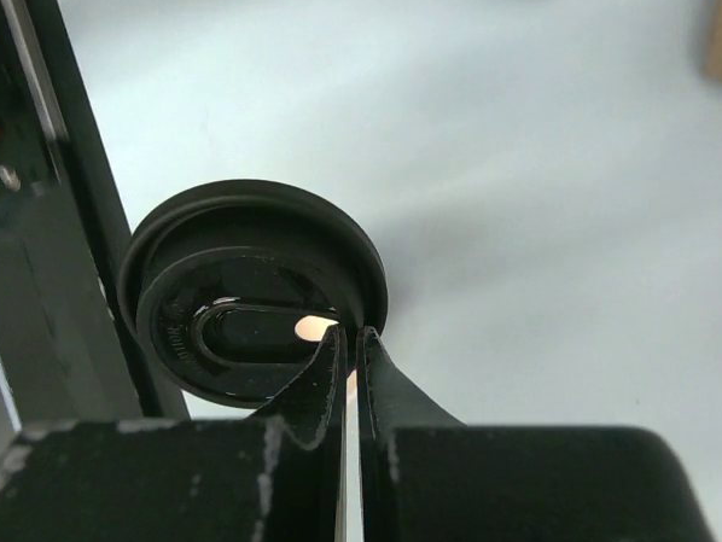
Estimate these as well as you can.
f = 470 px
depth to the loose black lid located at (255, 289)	154 millimetres
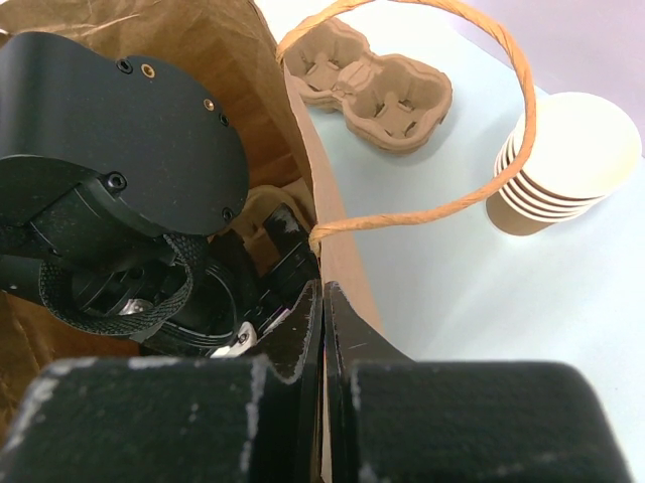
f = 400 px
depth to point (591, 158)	292 millimetres
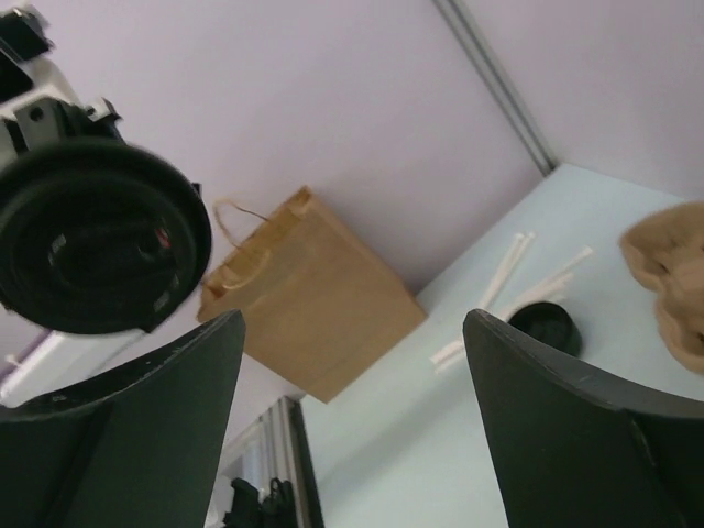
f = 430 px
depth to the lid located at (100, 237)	176 millimetres
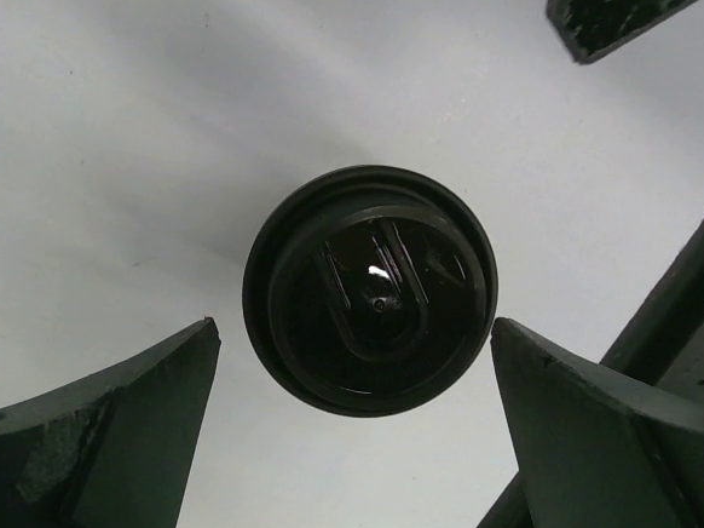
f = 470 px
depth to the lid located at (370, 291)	149 millimetres
